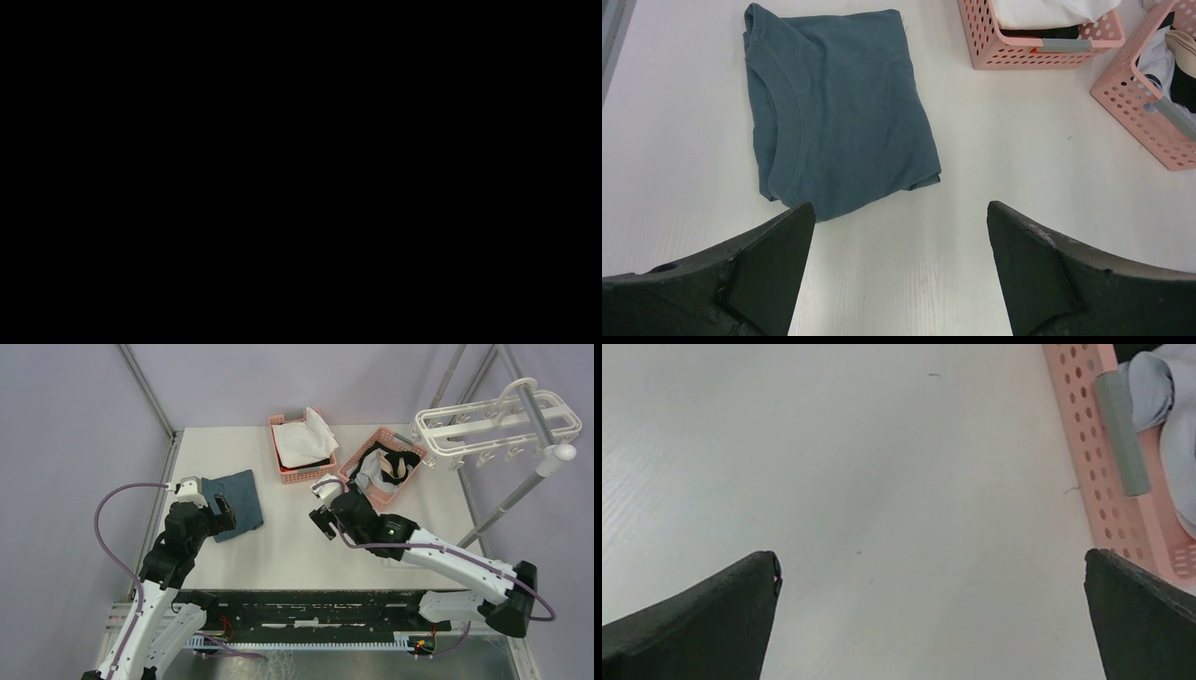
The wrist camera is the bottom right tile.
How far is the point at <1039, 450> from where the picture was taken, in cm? Approximately 40.5 cm.
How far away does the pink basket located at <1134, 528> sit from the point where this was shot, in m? The depth is 0.354 m.
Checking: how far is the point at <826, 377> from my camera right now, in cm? That's 36.6 cm.
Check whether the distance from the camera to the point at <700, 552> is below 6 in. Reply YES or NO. NO
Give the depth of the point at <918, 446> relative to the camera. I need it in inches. About 14.9 in from the camera.
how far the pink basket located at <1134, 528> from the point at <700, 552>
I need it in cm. Roughly 27.8 cm in a straight line.
